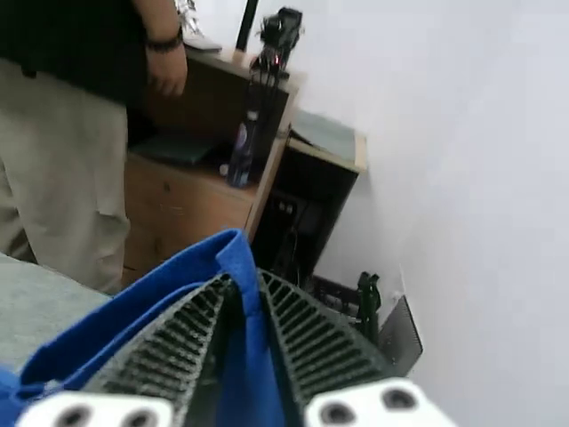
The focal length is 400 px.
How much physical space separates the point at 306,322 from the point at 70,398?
2.08 inches

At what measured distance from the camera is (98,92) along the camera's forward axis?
24.40 inches

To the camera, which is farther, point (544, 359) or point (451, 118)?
point (451, 118)

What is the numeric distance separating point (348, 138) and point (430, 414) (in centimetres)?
114.5

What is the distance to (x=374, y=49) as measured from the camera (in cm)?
116.3

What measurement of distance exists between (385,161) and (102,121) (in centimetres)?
86.6

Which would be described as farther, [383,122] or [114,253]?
[383,122]

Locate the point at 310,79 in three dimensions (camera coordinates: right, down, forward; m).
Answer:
(0.095, -0.392, 1.229)

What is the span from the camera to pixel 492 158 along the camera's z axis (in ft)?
3.053

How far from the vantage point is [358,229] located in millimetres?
1353

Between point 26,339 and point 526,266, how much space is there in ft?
2.482

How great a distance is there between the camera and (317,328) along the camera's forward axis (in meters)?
0.099

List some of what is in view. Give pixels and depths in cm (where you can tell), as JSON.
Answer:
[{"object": "wooden cabinet", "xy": [191, 200], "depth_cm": 92.3}, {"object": "blue shirt", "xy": [159, 302]}]

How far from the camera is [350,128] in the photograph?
49.30 inches

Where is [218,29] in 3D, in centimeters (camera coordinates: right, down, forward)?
(-18.1, -53.1, 120.4)

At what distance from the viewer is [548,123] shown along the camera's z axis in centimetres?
78.5

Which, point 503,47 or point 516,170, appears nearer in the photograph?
point 516,170

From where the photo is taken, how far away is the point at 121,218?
29.84 inches
